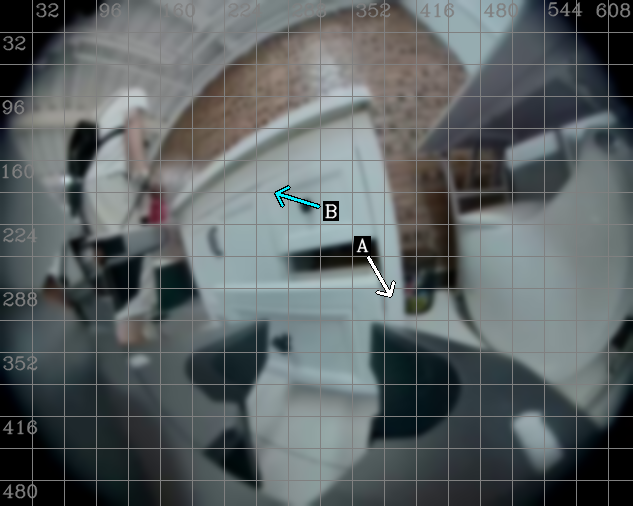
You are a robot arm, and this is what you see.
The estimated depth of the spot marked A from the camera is 13.8 inches.
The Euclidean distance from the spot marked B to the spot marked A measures 16.1 inches.
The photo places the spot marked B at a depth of 15.6 inches.
